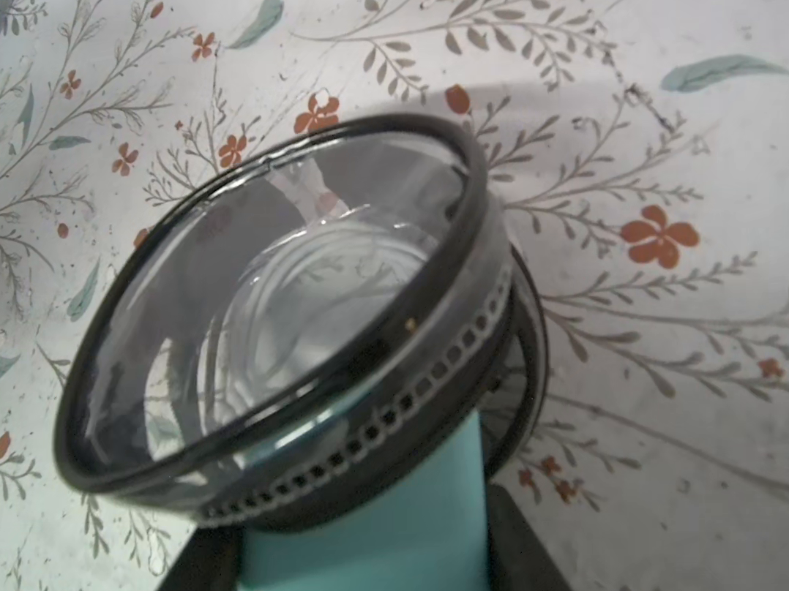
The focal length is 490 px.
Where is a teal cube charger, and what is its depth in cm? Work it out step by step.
Pixel: (360, 565)
Edges: (242, 550), (487, 547)
Span in pixels = √((487 − 242)² + (550 − 547)²) = 245 px
Real span ≈ 3.7 cm
Distance from the camera = focal length × real span ÷ span in pixels = 490 × 3.7 ÷ 245 = 7.4 cm
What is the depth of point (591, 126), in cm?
12.6
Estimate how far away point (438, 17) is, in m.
0.154
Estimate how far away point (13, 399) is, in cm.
20.5
